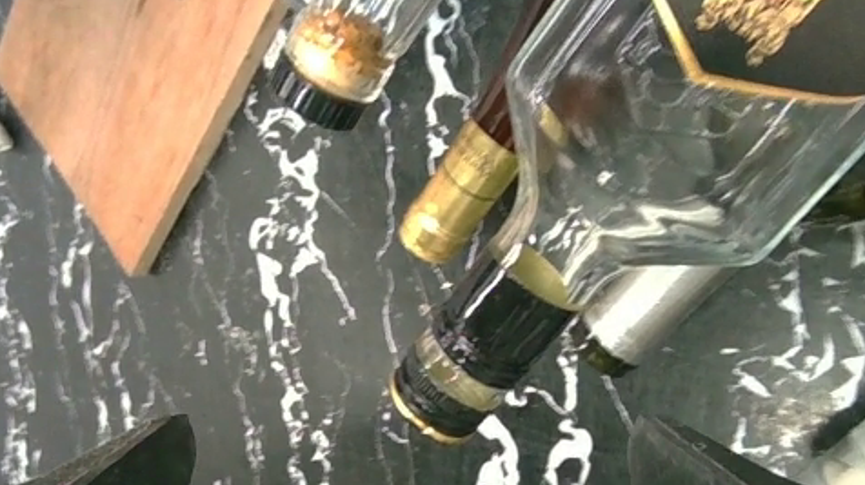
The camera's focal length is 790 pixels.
What is the remaining forward travel for the fingers to reach the wooden board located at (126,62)? No need to be exact. Spell it out.
thirty-seven centimetres
Should the hand be moved left or right to match up with the wine bottle located at (693,118)?
right
If the hand keeps moving straight where it points, how far until the fingertips are level with the wine bottle located at (693,118)? No need to be exact. Spell it out.
four centimetres
Q: lateral offset of the wooden board from the end effector's fingertips. No need to be exact. Spell it out.
eighteen centimetres to the left
